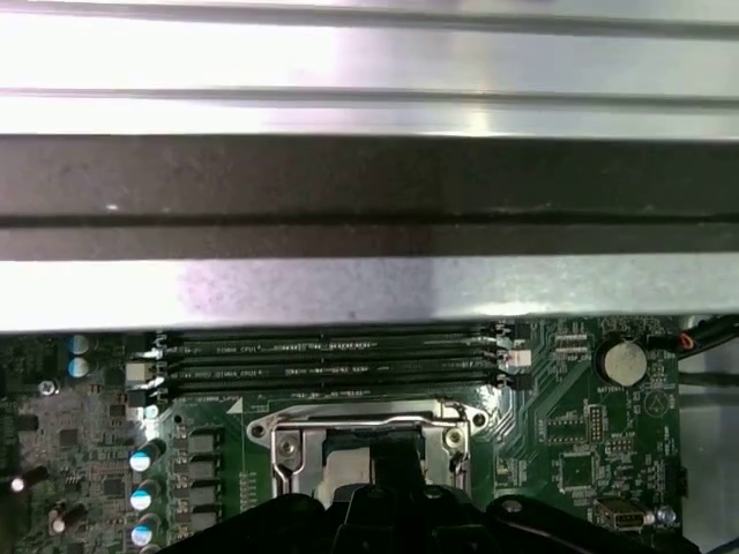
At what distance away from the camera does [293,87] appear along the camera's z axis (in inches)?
8.54

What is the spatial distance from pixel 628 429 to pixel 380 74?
202 mm

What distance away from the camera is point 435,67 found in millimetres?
223

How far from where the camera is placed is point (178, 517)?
185mm

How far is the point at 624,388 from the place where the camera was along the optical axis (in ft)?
0.677

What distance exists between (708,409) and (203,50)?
0.301 m

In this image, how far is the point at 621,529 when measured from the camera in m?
0.195

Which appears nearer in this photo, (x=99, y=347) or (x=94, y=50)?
(x=99, y=347)

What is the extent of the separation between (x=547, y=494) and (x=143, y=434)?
175 millimetres

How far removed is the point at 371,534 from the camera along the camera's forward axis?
9.0 cm

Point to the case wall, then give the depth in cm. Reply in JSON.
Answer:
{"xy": [370, 185], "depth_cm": 4.4}

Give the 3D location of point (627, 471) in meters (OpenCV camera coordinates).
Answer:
(0.118, 0.086, 0.206)

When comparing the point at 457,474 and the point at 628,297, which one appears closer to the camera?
the point at 628,297

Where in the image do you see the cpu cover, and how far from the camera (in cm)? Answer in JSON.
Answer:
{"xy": [282, 444], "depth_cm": 18.5}

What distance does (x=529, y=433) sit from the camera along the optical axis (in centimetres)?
20.1

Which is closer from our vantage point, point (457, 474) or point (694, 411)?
point (457, 474)

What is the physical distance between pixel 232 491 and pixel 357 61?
0.201 meters

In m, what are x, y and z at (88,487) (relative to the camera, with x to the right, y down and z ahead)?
(-0.112, 0.083, 0.182)

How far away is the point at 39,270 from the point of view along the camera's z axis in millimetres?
42
